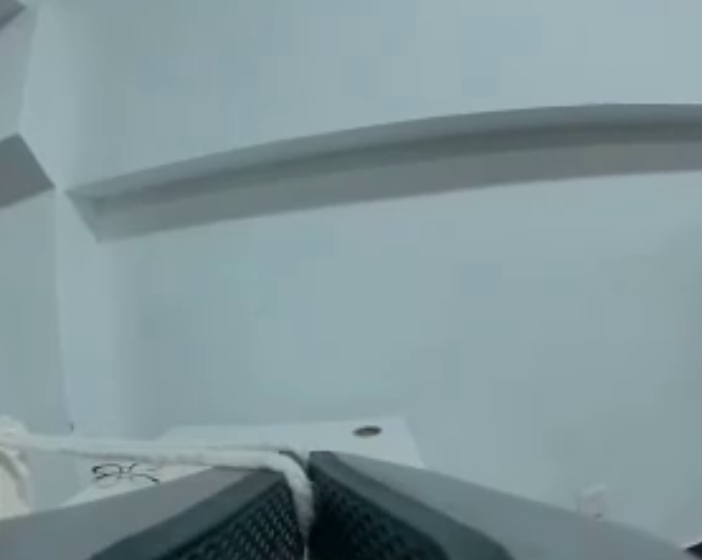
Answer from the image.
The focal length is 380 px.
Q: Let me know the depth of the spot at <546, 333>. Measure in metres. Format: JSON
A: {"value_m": 1.023}
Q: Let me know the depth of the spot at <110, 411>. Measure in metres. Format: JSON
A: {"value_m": 1.116}
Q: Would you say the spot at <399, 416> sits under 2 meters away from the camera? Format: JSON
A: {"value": true}
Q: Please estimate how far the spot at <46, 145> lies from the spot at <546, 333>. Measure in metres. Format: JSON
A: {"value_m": 1.588}
